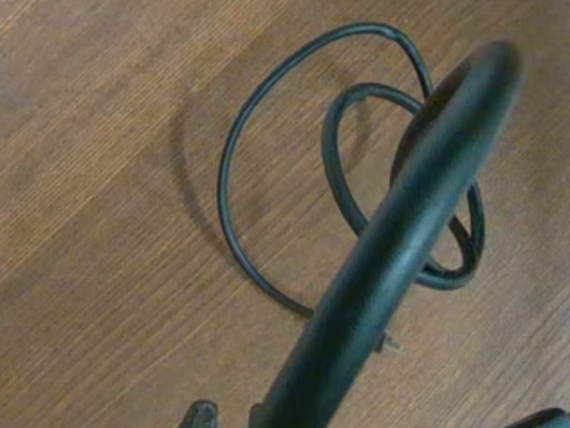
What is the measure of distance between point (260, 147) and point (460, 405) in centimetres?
18.9

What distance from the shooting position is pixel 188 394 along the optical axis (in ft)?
1.12

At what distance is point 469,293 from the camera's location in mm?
346

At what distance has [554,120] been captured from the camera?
1.170 ft

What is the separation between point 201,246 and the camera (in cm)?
35.0

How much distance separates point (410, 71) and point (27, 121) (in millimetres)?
238

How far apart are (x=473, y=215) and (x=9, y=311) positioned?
0.932 feet

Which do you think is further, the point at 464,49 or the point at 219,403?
the point at 464,49

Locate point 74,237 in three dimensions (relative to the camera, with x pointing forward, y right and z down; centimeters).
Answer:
(35.1, -12.9, 1.4)

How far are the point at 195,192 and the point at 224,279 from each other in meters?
0.06

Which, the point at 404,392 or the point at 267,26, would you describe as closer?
the point at 404,392

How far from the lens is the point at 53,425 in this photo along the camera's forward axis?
13.35 inches

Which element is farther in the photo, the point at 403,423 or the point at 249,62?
the point at 249,62

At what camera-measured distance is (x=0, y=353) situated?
34.4 cm

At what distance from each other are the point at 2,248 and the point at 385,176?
0.781 feet

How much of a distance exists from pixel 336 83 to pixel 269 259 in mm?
113

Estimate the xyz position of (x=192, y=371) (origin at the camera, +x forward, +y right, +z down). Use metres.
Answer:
(0.342, -0.055, 0.093)

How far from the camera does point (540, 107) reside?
1.173 feet

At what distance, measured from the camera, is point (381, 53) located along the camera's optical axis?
0.36m

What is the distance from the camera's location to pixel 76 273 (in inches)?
13.73

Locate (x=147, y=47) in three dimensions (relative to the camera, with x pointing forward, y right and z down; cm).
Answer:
(36.4, -8.7, -10.4)
